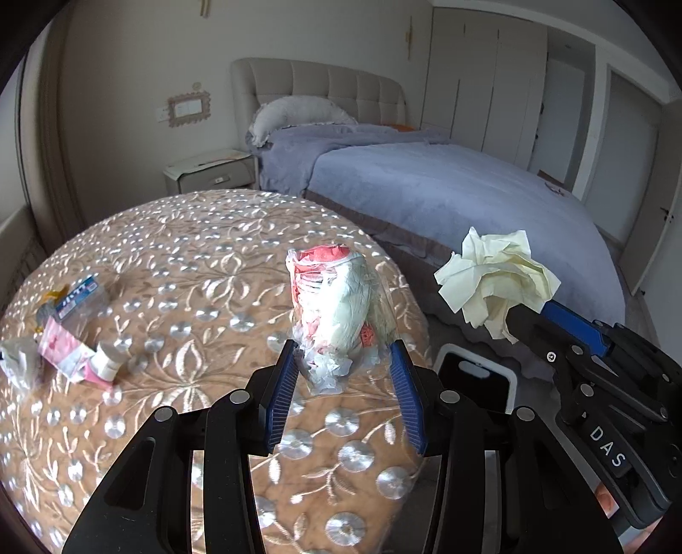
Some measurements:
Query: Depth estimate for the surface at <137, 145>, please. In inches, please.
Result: Somewhere near 38.0 in.
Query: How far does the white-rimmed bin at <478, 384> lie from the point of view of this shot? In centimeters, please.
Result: Estimated at 52.7 cm.
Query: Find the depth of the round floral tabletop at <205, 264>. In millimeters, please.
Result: Close to 314 mm.
